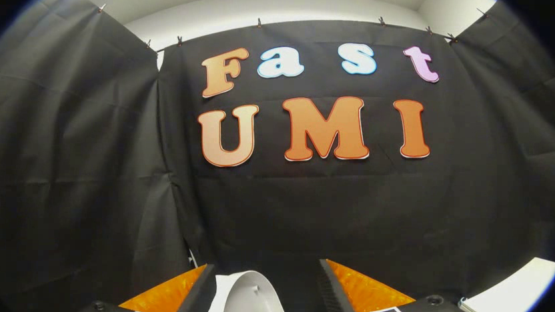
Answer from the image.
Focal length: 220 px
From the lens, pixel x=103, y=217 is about 0.684 m away.
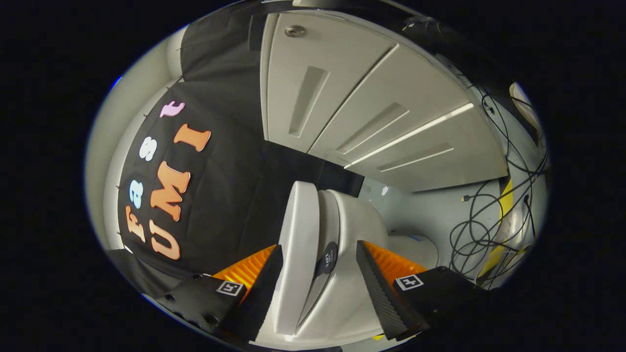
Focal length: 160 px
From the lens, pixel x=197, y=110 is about 0.781 m away.
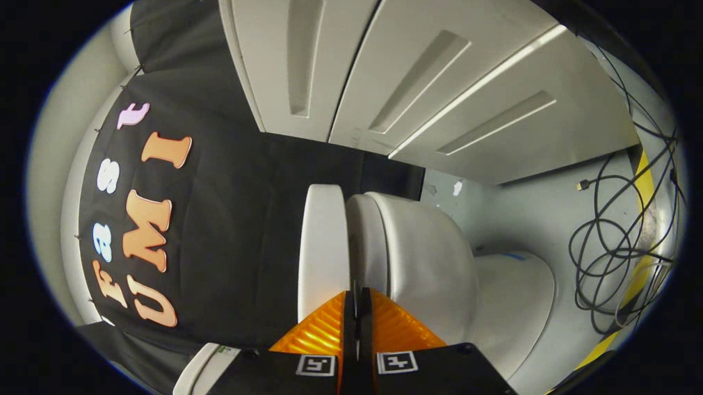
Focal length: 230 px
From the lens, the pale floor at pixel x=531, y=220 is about 0.353 m away.
